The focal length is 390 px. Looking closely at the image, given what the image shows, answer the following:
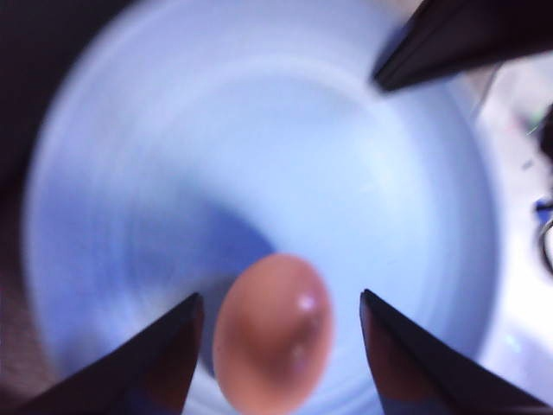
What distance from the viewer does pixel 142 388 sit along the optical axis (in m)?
0.080

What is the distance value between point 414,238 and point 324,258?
0.198 ft

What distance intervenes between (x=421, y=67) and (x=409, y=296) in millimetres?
123

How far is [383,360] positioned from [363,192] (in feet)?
0.404

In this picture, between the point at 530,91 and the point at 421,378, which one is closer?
the point at 421,378

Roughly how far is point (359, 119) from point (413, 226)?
0.226 ft

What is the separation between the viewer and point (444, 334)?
0.764 ft

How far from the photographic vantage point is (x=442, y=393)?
0.073m

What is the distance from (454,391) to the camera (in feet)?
0.237

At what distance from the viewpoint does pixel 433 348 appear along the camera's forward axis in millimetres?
88

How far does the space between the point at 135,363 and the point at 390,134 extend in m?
0.189

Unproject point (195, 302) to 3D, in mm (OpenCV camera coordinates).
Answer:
(-27, 28, 117)

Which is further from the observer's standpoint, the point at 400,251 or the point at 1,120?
the point at 400,251

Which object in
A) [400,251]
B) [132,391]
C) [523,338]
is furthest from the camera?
[523,338]

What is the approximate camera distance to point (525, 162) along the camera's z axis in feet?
1.023

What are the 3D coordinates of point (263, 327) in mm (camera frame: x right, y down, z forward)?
(-9, 43, 142)

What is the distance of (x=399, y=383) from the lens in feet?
0.306

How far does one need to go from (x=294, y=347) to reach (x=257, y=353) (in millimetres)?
13

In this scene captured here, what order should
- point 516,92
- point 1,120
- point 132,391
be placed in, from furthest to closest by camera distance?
1. point 516,92
2. point 1,120
3. point 132,391

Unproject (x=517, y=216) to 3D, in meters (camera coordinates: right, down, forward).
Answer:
(0.174, 0.007, 0.299)

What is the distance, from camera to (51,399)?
0.069 m

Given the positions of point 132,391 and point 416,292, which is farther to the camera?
point 416,292

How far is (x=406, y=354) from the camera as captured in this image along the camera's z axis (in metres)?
0.088
